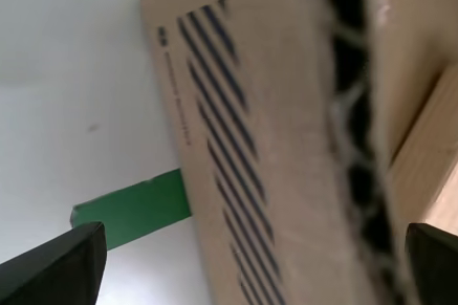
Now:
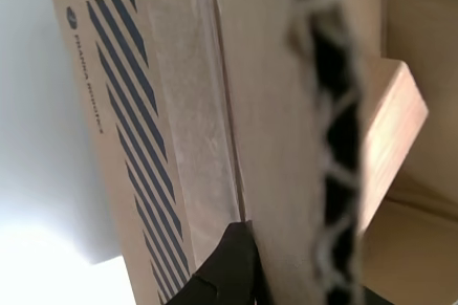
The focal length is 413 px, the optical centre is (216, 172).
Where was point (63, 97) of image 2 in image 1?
[151, 117]
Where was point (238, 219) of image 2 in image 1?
moved
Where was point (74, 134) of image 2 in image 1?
[162, 154]
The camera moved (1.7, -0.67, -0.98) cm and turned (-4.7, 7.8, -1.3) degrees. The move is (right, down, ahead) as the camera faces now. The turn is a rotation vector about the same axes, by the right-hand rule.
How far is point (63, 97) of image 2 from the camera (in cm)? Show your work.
In image 1: (151, 117)
Lens distortion: small
Without the rotation = (151, 117) rotated by (4.7, -7.8, 1.3) degrees = (92, 77)
Shift in x = 92 − 63 = 29 px
Pixels from centre = 92 − 216 = -124 px
Depth = (focal length × move right − pixels from centre × move ahead) / shift = (413 × 1.7 − (-124) × (-0.98)) / 29 = (702.1 − 121.52) / 29 = 580.58 / 29 = 20.0 cm
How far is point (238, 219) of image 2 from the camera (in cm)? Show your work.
In image 1: it moved, so can't triangulate
Depth ≈ 10.9 cm
